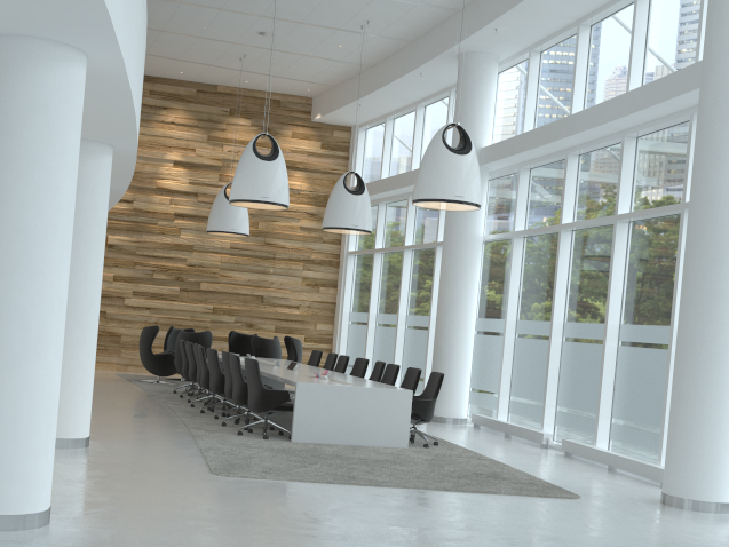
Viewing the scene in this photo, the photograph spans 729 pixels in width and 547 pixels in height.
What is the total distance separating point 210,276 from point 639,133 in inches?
484

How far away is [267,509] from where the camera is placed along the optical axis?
25.4 feet

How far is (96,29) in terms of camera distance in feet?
19.8

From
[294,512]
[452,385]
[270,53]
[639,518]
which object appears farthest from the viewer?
[270,53]

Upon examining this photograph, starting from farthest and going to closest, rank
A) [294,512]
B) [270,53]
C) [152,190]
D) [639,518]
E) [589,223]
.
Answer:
[152,190], [270,53], [589,223], [639,518], [294,512]

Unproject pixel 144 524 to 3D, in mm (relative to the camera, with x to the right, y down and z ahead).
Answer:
(-1499, 1714, 6764)

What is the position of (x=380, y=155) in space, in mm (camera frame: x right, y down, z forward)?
(346, -2645, 23065)

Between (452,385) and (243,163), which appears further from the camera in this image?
(452,385)

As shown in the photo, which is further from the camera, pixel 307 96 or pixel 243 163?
pixel 307 96

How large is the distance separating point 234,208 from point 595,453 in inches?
388

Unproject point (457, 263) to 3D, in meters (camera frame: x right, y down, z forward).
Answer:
(1.52, -0.15, 16.95)

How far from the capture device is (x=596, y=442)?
1322 cm

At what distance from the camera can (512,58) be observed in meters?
17.2

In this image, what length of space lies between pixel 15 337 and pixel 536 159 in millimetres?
11068

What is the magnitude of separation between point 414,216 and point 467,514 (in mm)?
12986

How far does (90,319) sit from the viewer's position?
10118mm

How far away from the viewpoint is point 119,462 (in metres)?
9.35

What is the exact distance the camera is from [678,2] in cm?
1285

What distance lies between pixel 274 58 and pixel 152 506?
1458 cm

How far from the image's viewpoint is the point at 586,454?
511 inches

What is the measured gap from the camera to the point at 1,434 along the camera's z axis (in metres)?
6.18

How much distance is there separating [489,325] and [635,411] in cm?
488

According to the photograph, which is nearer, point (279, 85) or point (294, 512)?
point (294, 512)
